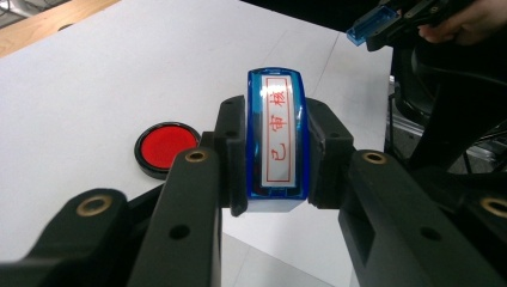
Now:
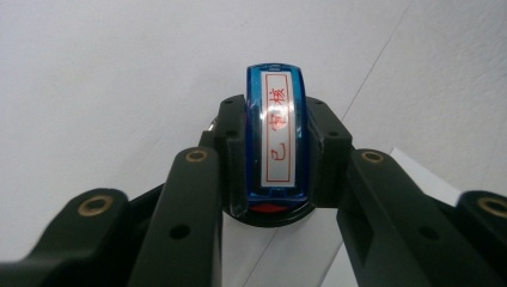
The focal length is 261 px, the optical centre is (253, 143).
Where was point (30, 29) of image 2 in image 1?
[45, 107]
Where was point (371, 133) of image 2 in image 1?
hidden
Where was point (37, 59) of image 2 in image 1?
[48, 119]
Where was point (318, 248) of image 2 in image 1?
hidden
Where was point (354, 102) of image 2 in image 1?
hidden
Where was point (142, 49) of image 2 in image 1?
[106, 111]
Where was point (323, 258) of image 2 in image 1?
hidden
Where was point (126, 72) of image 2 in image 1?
[96, 121]
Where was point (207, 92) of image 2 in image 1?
[140, 126]
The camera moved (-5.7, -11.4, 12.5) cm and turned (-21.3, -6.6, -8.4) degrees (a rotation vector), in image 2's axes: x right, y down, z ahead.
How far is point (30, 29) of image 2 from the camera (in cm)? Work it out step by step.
In image 1: (45, 107)
Lens distortion: small
With the camera's turn undone = (45, 107) rotated by (21.3, 6.6, 8.4) degrees = (79, -26)
Disparity in y = -26 - 29 = -55 px
Pixels from centre = -26 - 143 = -169 px
Depth = (focal length * move down - pixels from centre * move ahead) / disparity = (261 * (-11.4) - (-169) * 12.5) / (-55) = (-2975.4 - (-2112.5)) / (-55) = -862.9 / (-55) = 15.7 cm
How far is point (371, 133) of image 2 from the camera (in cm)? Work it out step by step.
In image 1: hidden, so can't triangulate
Estimated depth ≈ 15.7 cm
